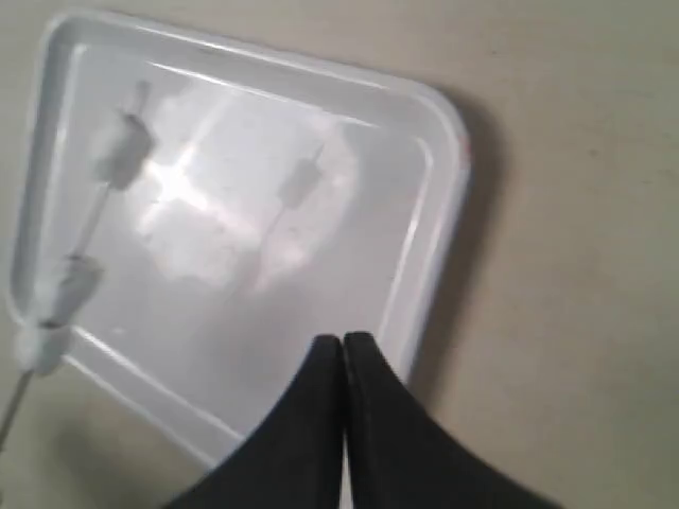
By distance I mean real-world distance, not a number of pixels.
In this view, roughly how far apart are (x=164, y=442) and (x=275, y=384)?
8.2 centimetres

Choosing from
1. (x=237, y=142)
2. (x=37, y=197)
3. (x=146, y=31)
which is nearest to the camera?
(x=237, y=142)

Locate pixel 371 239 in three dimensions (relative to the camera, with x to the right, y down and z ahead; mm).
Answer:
(14, 3, 214)

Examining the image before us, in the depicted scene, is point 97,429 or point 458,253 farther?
point 97,429

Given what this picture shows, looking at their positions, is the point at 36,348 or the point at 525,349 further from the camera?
the point at 36,348

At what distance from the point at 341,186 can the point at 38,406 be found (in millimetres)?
252

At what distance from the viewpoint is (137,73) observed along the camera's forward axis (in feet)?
0.916

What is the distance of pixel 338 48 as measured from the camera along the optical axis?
217 millimetres

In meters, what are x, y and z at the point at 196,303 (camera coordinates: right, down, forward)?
(-0.070, 0.036, 0.262)

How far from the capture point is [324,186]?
0.225 meters

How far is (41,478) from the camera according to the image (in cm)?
33.1

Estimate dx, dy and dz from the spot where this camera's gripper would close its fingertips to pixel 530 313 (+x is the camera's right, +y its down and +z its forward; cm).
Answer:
(6.6, -0.5, 6.4)

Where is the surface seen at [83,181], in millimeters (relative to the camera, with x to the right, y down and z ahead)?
(-145, -29, 301)

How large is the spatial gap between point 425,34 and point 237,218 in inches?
4.61

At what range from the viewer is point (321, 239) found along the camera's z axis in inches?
8.88

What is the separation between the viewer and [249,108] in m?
0.243

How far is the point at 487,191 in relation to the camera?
19.1cm

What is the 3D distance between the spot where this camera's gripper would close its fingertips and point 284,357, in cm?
12.2

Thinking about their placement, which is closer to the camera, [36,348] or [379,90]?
[379,90]

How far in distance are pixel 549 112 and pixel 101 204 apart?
235 millimetres

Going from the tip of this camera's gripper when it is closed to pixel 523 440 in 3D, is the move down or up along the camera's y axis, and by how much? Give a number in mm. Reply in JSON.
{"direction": "down", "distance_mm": 40}

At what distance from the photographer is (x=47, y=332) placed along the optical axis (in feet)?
1.035

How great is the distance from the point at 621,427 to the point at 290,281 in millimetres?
136

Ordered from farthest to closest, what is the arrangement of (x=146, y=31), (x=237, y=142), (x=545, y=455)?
(x=146, y=31)
(x=237, y=142)
(x=545, y=455)

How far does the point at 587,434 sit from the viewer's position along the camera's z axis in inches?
6.96

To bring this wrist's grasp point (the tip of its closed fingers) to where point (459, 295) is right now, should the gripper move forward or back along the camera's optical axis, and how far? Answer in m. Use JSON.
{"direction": "forward", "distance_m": 0.077}

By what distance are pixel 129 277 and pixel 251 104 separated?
0.118 metres
